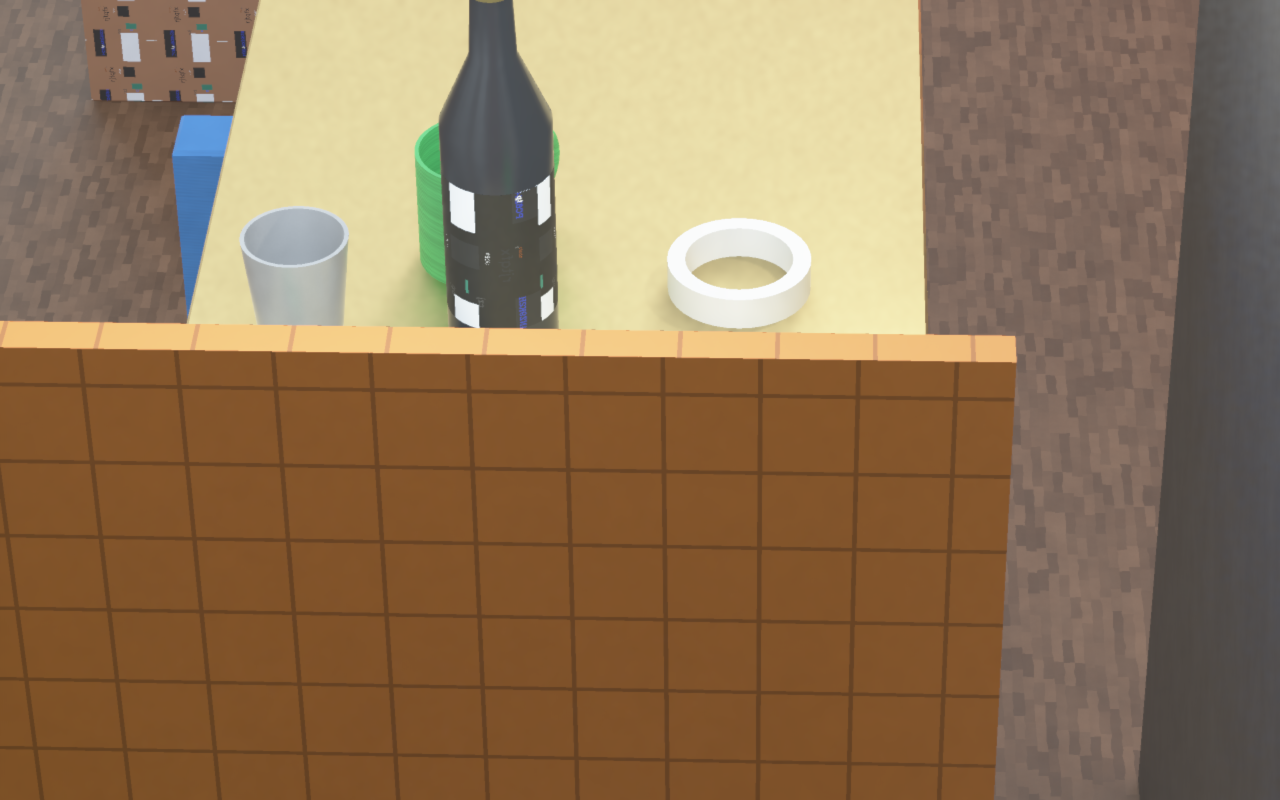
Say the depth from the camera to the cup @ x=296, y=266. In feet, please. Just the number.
9.0
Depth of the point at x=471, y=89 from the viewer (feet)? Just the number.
8.9
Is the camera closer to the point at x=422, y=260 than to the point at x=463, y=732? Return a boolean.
false
